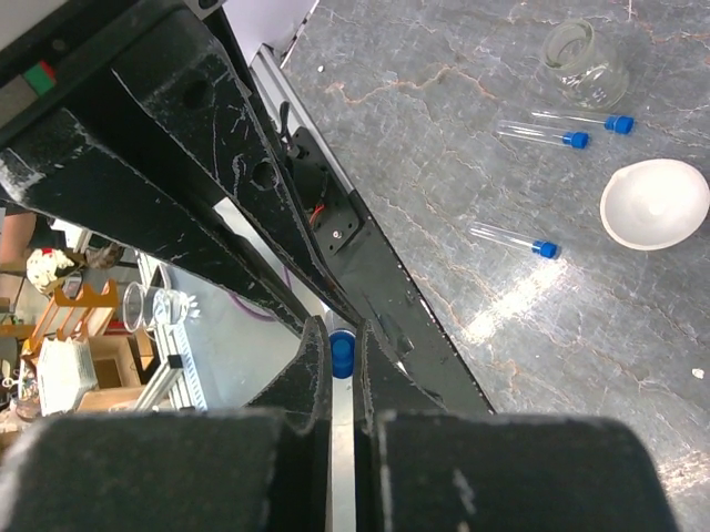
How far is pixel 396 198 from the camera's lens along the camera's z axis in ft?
1.627

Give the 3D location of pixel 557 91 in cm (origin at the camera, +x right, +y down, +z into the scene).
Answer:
(18.1, -15.5, 37.9)

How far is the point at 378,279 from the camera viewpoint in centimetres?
50.2

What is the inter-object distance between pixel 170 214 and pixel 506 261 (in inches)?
13.41

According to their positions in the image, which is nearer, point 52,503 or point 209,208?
point 52,503

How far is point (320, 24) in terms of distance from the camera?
2.041 ft

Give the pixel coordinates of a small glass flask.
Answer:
(584, 61)

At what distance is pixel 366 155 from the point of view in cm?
53.6

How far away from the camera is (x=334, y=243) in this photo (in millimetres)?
550

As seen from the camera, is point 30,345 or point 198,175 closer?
point 198,175

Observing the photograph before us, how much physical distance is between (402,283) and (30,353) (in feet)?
10.213

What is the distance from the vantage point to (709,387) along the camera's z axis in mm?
293

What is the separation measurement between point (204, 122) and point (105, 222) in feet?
0.117

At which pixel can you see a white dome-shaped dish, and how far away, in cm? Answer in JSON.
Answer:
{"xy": [655, 203], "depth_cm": 31.0}

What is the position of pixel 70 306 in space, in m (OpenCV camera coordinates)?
(-1.536, 0.215, 2.339)

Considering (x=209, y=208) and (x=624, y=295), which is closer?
(x=209, y=208)

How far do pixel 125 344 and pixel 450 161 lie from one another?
2.771 metres

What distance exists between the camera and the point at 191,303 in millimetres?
807

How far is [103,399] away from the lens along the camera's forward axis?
2.329m
